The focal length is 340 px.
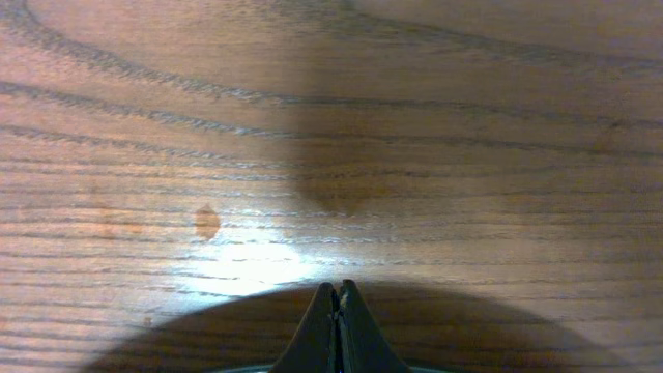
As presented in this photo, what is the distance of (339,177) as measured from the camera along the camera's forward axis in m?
0.12

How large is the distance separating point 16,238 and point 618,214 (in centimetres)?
22.3

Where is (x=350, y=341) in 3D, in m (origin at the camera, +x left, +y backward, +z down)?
(-0.004, -0.062, 0.029)

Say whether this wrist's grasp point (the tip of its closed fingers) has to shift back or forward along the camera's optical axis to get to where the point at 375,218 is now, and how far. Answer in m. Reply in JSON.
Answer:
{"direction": "forward", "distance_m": 0.027}

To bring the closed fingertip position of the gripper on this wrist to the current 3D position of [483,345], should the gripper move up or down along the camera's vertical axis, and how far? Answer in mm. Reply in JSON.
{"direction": "down", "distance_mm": 27}

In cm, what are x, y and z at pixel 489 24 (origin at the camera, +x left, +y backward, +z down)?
(-5.4, -11.1, -5.4)

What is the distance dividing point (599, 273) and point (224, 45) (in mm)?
158

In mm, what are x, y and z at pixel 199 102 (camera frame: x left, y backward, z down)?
(45, -117, -29)

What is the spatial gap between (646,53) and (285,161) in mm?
127

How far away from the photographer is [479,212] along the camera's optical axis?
0.12 m

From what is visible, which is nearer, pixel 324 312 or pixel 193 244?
pixel 324 312

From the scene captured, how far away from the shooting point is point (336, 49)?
0.11m

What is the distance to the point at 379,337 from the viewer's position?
0.06 metres

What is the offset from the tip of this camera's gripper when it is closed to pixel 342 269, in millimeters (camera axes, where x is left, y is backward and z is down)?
(-5, -30, -3)

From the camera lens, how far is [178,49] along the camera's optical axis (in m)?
0.11

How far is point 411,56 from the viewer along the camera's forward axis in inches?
4.45

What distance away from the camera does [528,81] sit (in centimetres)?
11.4

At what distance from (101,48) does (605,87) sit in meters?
0.17

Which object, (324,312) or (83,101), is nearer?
(324,312)

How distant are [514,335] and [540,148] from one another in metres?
0.07

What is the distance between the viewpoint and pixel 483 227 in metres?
0.12

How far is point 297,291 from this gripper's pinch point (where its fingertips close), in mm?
34

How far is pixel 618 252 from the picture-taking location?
0.12 metres

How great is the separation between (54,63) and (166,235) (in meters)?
0.07

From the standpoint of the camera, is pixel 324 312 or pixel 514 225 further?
pixel 514 225
